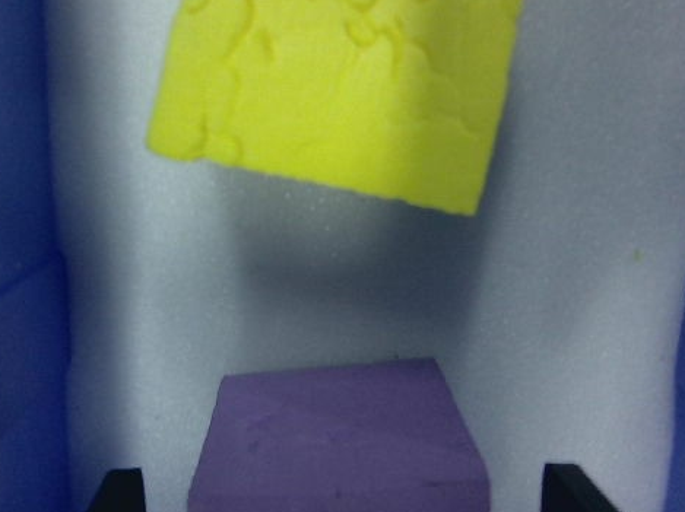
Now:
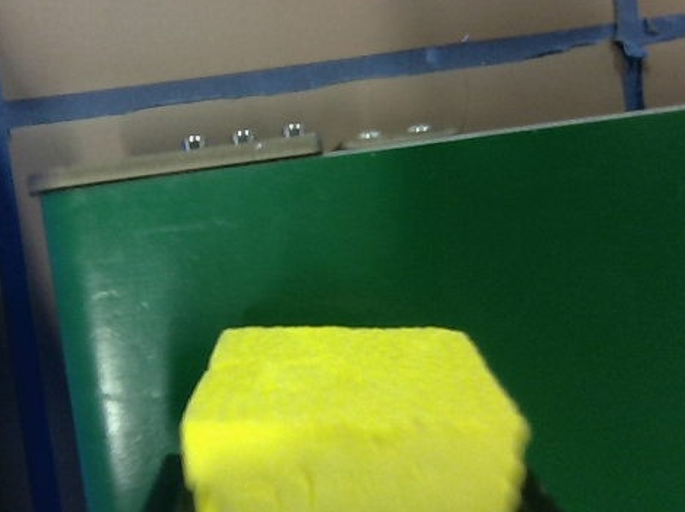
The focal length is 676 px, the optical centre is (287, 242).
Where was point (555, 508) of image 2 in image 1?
on the gripper
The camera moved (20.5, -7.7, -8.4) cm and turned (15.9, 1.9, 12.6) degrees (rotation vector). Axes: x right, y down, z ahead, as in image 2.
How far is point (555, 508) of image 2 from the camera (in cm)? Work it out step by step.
Same point in image 1: it moves with the camera, so can't triangulate
Estimated depth: about 12.2 cm
